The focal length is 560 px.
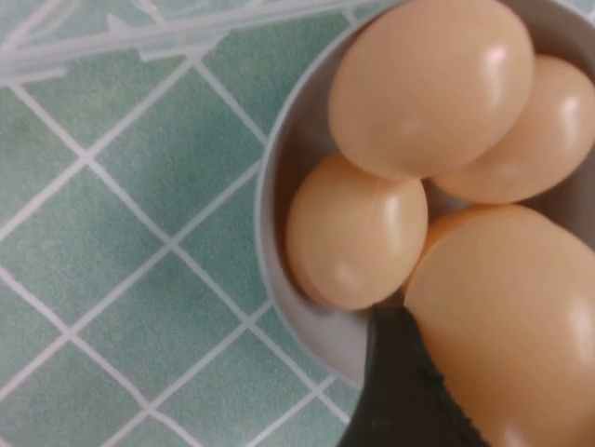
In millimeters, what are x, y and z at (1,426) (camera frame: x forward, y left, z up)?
(203, 106, -70)

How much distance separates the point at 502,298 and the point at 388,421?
0.136ft

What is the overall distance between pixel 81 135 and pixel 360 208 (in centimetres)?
10.0

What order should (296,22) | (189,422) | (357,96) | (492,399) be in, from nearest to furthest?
(492,399)
(357,96)
(296,22)
(189,422)

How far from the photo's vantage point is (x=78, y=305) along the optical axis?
0.643 ft

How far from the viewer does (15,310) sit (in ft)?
0.64

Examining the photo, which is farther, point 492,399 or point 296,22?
point 296,22

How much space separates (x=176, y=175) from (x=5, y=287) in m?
0.07

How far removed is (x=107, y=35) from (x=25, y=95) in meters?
0.03

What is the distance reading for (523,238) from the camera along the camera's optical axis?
109mm

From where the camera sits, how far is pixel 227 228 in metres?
0.20

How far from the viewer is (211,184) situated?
0.631 ft

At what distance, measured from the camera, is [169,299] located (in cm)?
19.9

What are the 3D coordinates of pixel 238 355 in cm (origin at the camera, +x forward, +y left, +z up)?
(20.7, 2.2, -4.6)

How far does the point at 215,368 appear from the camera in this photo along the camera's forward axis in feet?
0.68

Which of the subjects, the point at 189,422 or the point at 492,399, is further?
the point at 189,422

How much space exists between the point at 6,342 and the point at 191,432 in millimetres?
72

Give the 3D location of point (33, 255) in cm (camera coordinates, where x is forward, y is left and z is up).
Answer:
(19.1, 8.9, -0.9)

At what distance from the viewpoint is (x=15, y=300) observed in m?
0.19

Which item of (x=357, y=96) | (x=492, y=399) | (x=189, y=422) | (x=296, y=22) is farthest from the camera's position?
(x=189, y=422)

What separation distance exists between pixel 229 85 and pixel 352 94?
7.4 centimetres

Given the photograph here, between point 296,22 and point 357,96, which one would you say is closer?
point 357,96

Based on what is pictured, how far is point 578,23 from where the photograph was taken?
0.15m
